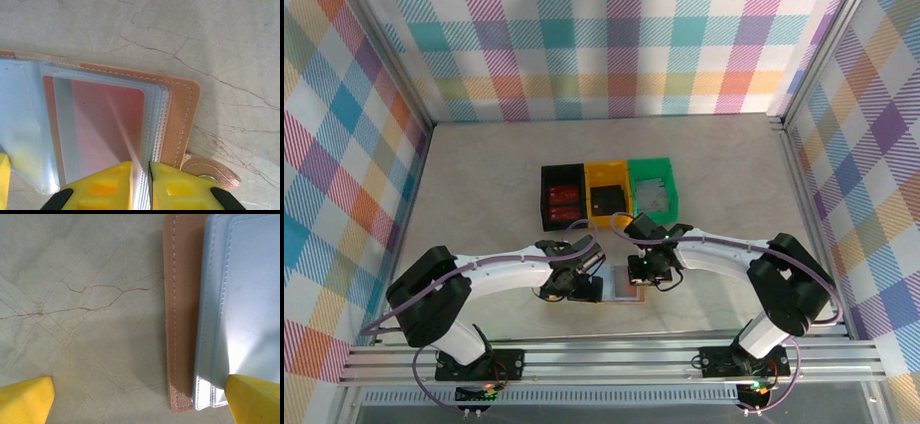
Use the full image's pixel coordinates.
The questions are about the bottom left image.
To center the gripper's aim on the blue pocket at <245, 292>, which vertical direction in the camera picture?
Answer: up
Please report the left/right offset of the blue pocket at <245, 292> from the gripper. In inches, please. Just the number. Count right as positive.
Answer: 1.8
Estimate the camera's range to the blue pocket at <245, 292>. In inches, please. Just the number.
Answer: 2.9
